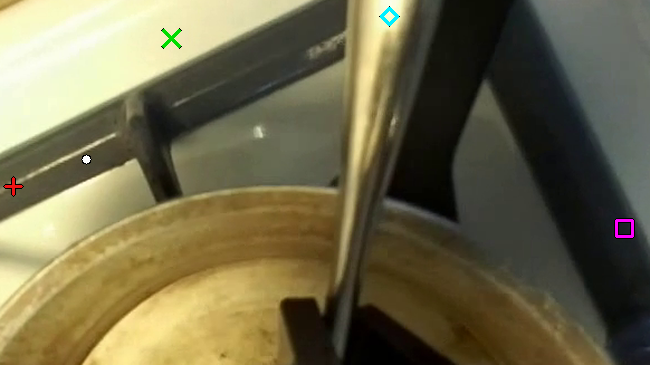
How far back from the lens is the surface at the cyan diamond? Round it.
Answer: about 0.12 m
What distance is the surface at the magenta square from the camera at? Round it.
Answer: about 0.26 m
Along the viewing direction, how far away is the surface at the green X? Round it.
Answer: about 0.27 m
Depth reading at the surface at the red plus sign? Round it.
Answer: about 0.26 m
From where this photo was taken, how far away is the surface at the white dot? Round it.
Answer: about 0.26 m
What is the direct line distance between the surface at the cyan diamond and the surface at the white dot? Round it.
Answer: about 0.17 m
